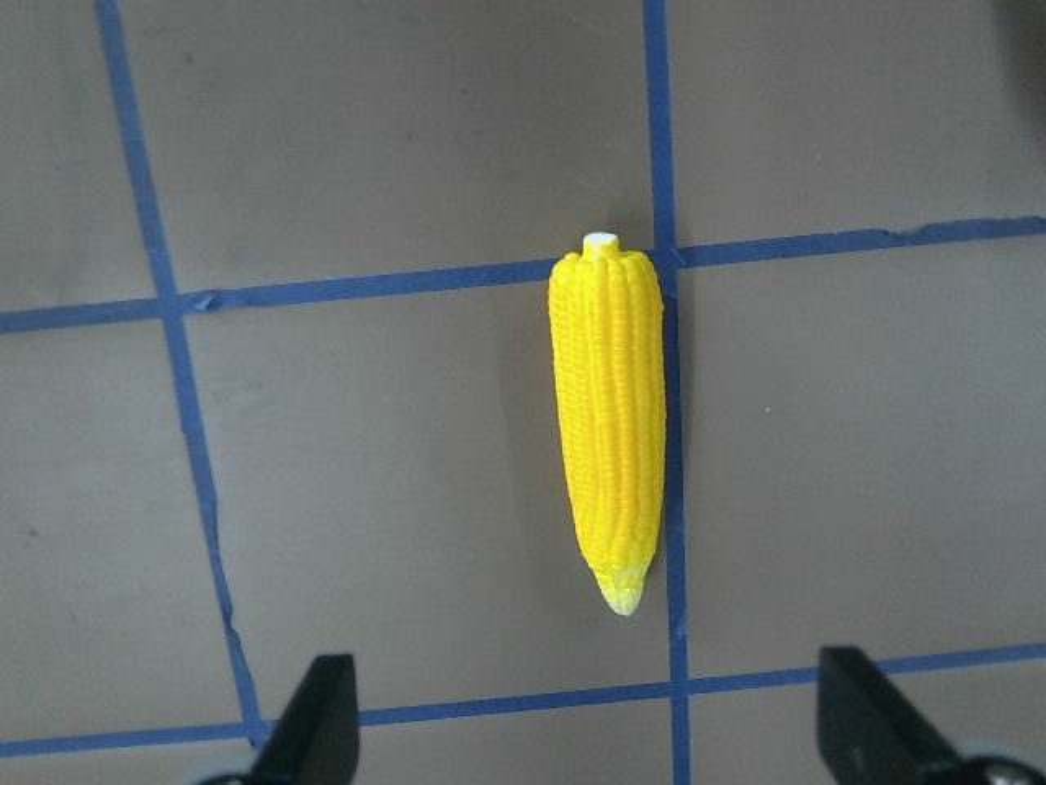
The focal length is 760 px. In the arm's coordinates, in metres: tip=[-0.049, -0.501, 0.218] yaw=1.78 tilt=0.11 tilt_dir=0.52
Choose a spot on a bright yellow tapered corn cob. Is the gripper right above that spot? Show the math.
Bright yellow tapered corn cob: at (605, 293)
Where the gripper would land: (538, 419)
Error right in the picture ≈ 0.027 m
Error up in the picture ≈ 0.066 m
Picture right, in the arm's axes = (cos(yaw), sin(yaw)) = (cos(1.78), sin(1.78)) = (-0.208, 0.978)
Picture up, in the arm's axes = (-sin(yaw), cos(yaw)) = (-0.978, -0.208)
Move = error right · picture right + error up · picture up = 0.027 · (-0.208, 0.978) + 0.066 · (-0.978, -0.208) = (-0.070, 0.013) m
Target = tip + move = (-0.049, -0.501) + (-0.070, 0.013) = (-0.119, -0.488) m
Distance to move = √((-0.070)² + 0.013²) = 0.071 m
Lined up (within 0.02 m)? 0.071 ≥ 0.02, so no
